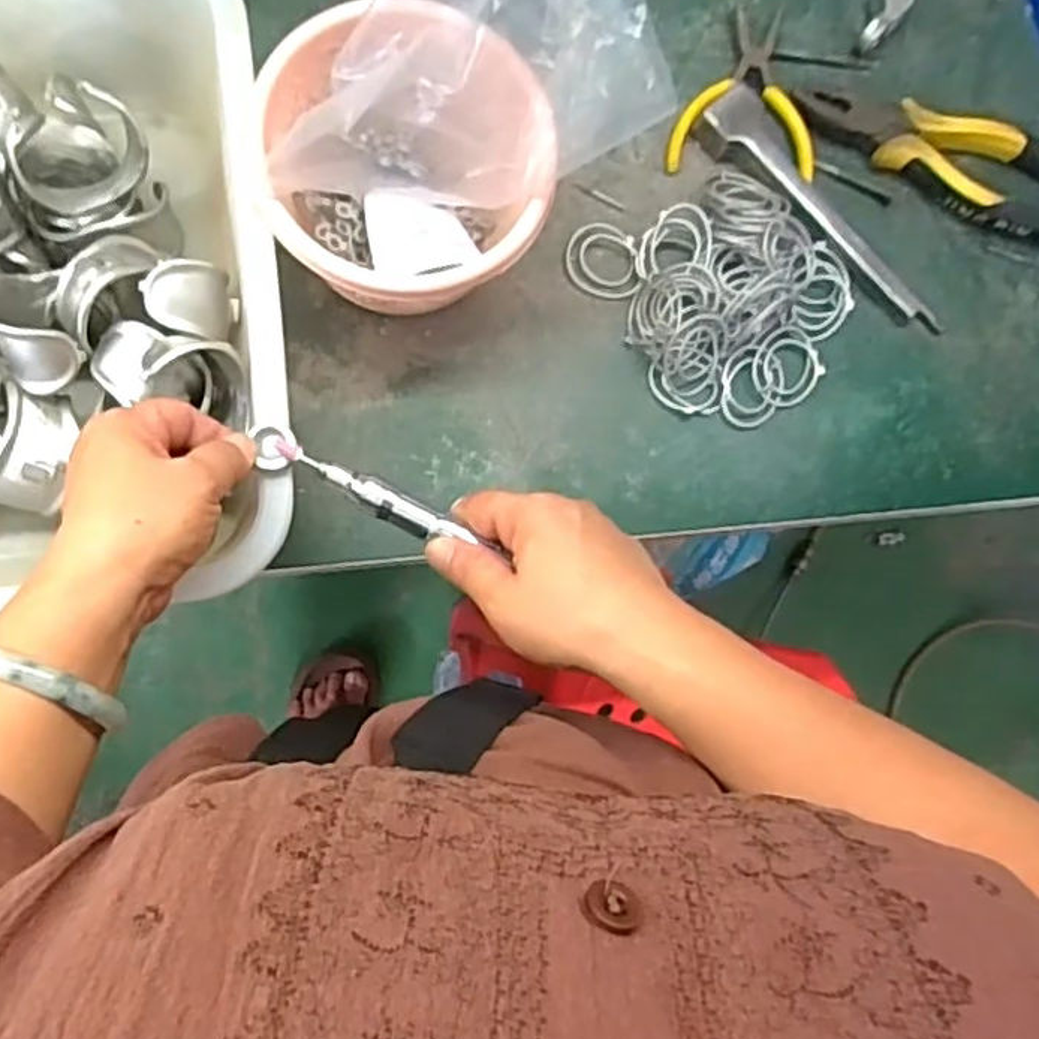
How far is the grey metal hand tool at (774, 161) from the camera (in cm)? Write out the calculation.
Edges: (735, 84), (933, 333)
True size parallel to the image plane ≈ 18.7 cm
Apparent size = √((933 − 735)² + (333 − 84)²) = 318 px
Focal length ≈ 880 px
Depth = focal length × true size ÷ apparent size = 880 × 18.7 ÷ 318 = 51.7 cm
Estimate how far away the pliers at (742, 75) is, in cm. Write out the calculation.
Edges: (735, 11), (810, 182)
True size parallel to the image plane ≈ 11.2 cm
Apparent size = √((810 − 735)² + (182 − 11)²) = 187 px
Depth = focal length × true size ÷ apparent size = 880 × 11.2 ÷ 187 = 52.7 cm
